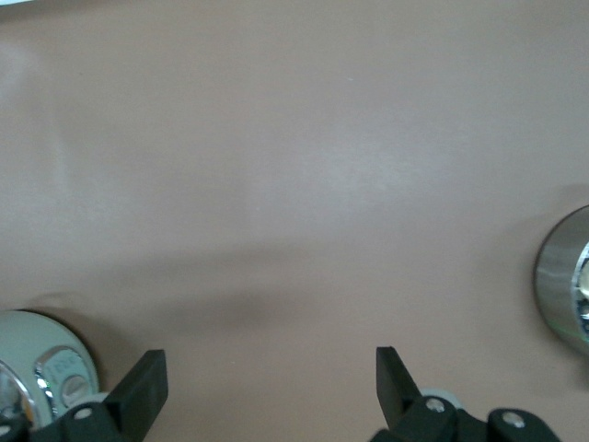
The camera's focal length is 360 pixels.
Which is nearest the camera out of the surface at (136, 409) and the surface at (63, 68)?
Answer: the surface at (136, 409)
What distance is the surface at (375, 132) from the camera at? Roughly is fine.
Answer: 0.52 meters
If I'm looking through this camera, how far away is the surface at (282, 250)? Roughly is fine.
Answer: 0.54 meters
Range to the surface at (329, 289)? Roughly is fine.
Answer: 0.54 meters
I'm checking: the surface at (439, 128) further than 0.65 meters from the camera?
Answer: no
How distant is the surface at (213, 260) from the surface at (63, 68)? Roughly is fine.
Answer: 0.37 meters
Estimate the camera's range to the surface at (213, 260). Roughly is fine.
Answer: 0.54 meters
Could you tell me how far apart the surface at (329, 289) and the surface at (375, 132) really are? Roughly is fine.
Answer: 0.24 meters
